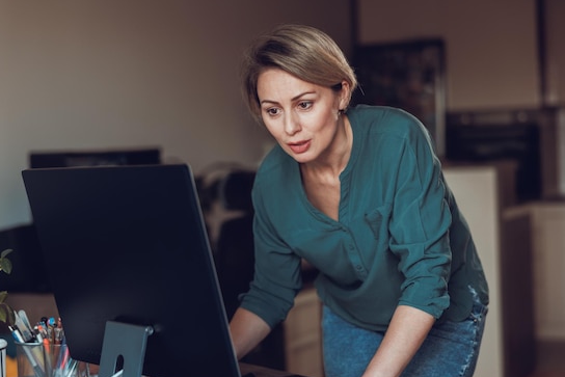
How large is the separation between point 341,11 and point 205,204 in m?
2.72

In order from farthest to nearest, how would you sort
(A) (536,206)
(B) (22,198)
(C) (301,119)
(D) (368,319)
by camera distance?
(A) (536,206) → (B) (22,198) → (D) (368,319) → (C) (301,119)

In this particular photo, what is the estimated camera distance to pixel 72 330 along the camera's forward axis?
146 centimetres

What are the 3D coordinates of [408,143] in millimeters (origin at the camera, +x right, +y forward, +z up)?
(228, 1673, 81)

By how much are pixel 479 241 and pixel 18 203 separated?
213 cm

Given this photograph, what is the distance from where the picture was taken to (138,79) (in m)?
4.25

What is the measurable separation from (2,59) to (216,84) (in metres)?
1.59

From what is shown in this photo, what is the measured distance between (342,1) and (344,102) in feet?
16.0

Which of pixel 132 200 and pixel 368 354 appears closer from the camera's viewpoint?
pixel 132 200

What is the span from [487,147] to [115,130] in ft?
9.64

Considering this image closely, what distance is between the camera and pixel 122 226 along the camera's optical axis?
1.28 metres

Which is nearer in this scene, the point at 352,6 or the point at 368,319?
the point at 368,319

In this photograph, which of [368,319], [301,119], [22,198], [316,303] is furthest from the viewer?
[316,303]

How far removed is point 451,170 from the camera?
440cm

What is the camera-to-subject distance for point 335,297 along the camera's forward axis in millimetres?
1977

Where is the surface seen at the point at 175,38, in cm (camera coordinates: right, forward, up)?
(-53, 454, 74)

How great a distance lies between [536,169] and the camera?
19.9 feet

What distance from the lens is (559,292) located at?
5.78 meters

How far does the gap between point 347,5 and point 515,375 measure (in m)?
3.00

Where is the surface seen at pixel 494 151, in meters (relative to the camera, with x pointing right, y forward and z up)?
(1.41, 6.14, 0.25)

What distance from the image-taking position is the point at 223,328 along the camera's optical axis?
3.91 ft

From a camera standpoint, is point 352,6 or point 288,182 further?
point 352,6

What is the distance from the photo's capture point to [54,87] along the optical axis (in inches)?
147
